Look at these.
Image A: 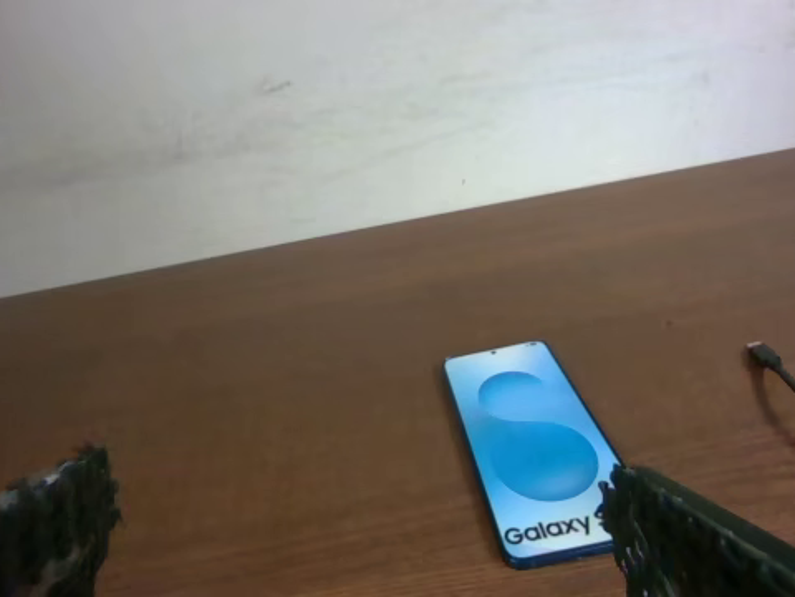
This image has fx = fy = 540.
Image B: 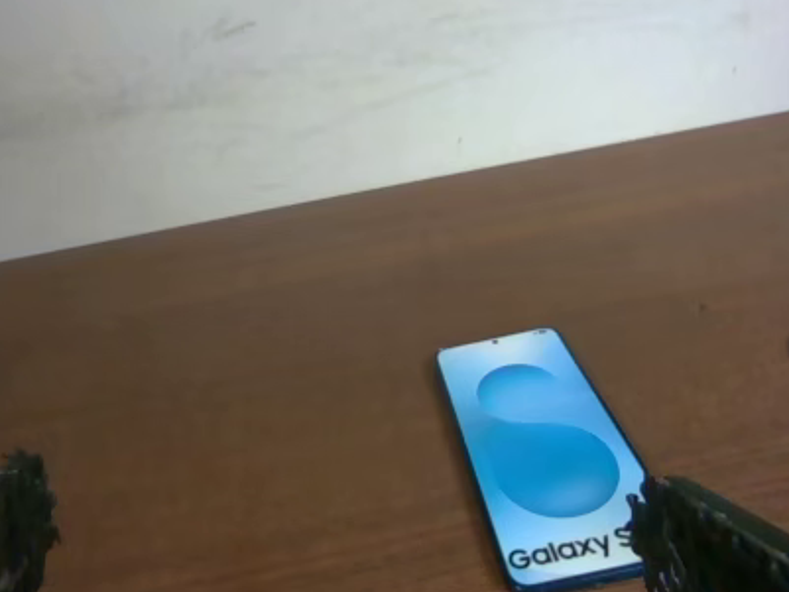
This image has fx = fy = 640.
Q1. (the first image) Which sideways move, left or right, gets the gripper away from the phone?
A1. Left

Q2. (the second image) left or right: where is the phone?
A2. Right

